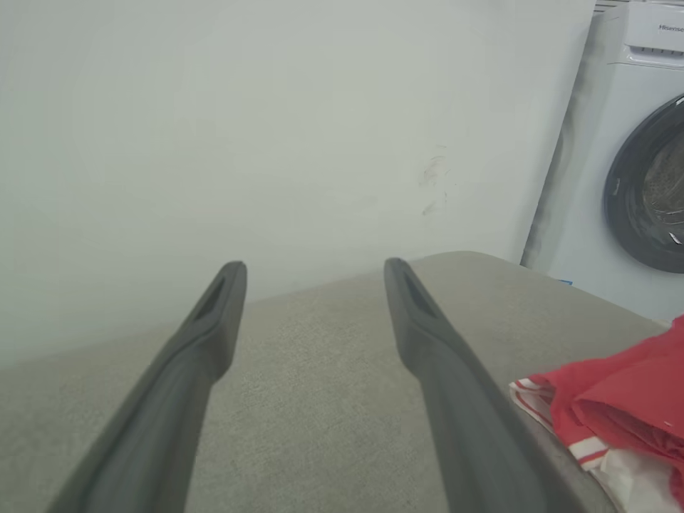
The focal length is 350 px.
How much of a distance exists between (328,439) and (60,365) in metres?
0.265

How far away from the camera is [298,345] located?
35.8cm

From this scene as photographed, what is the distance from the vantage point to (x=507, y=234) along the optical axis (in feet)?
3.586

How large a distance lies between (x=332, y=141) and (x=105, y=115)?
0.347m

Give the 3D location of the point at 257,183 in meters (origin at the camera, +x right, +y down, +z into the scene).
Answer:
(-0.138, -0.121, 0.566)

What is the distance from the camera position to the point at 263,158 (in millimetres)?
558

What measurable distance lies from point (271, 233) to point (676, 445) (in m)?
0.544

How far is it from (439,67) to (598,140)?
0.577 meters

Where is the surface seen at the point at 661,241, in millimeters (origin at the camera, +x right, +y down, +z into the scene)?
(941, -43, 1022)

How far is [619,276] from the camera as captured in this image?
3.613ft

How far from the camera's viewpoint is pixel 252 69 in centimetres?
49.9

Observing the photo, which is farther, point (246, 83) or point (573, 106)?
point (573, 106)

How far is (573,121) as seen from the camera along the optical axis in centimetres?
101.0

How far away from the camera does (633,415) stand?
10.08 inches

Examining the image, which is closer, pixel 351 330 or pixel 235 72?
pixel 351 330

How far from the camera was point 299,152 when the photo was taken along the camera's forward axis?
590mm

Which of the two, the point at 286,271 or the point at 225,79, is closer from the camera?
the point at 225,79
